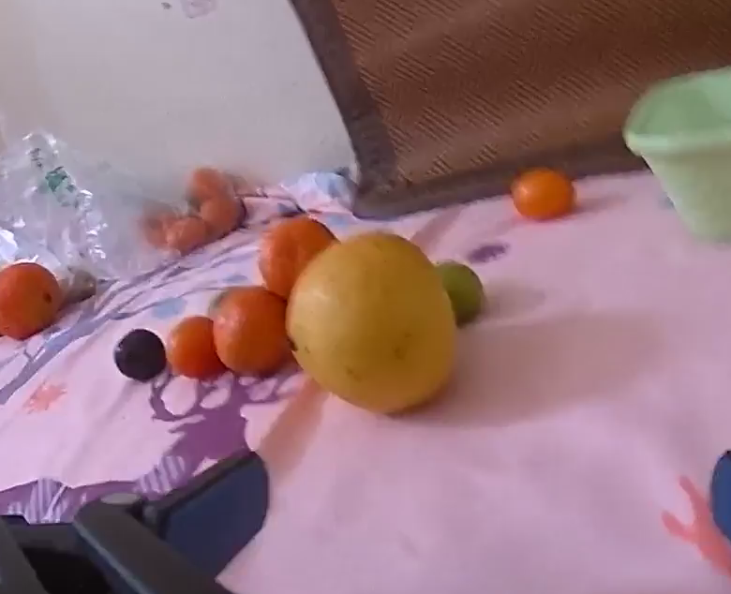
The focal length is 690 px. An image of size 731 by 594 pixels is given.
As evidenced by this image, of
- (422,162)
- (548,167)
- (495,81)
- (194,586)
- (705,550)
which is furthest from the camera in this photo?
(422,162)

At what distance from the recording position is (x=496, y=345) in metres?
0.274

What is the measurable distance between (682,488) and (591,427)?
0.043m

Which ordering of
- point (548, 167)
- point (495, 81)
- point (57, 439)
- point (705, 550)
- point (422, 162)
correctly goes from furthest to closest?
1. point (422, 162)
2. point (495, 81)
3. point (548, 167)
4. point (57, 439)
5. point (705, 550)

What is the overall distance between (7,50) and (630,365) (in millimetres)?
793

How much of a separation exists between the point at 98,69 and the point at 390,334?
0.604 meters

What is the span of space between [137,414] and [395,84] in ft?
1.138

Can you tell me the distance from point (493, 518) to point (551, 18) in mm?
404

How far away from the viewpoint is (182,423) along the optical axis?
0.322m

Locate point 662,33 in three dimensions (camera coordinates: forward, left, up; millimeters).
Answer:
(444, -207, 192)

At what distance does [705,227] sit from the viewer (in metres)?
0.274

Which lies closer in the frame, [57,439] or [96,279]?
[57,439]

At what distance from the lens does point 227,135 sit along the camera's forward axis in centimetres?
67.0

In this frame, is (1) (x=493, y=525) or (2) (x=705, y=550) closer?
(2) (x=705, y=550)

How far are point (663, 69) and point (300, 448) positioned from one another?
0.379 meters

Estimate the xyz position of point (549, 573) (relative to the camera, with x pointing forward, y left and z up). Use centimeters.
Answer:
(16.7, -4.6, -7.2)

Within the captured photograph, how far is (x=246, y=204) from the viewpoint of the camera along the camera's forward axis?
0.674 meters

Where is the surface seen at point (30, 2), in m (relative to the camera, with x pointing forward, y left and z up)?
(0.682, 0.395, 0.327)

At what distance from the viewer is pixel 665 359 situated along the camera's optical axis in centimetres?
22.2

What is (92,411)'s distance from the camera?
378 millimetres

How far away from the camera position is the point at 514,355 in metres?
0.263

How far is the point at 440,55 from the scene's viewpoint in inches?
20.92
